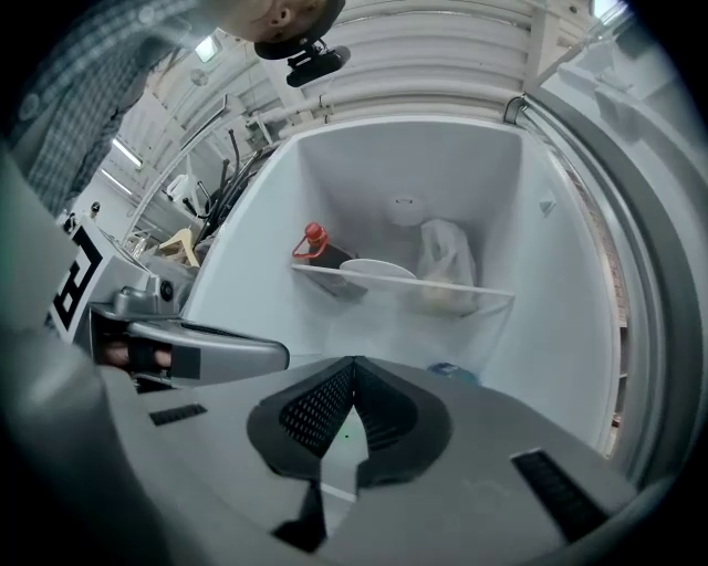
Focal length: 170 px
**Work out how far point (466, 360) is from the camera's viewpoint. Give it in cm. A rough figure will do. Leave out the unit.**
33

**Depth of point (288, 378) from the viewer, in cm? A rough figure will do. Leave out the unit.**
7

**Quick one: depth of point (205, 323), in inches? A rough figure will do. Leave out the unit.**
7

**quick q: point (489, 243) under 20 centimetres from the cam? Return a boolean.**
false

